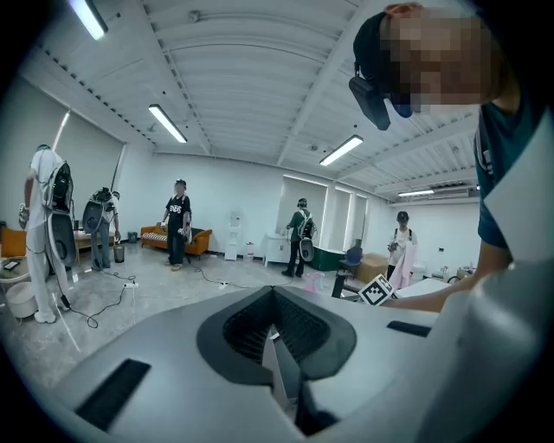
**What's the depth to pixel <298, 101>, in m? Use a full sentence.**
The camera is separated from pixel <298, 101> by 1.422m.

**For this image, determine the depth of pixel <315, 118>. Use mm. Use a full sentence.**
Along the camera's viewing axis, pixel <315, 118> is 1690mm out.

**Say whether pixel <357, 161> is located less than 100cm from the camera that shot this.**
no

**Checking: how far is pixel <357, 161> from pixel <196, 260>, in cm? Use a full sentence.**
Taking depth into account, pixel <357, 161> and pixel <196, 260> are 444.0cm apart.

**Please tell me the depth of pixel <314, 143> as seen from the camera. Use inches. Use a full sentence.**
From the lens, pixel <314, 143> is about 93.7in away.

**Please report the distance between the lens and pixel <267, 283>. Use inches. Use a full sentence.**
Along the camera's viewing axis, pixel <267, 283> is 89.8in out.

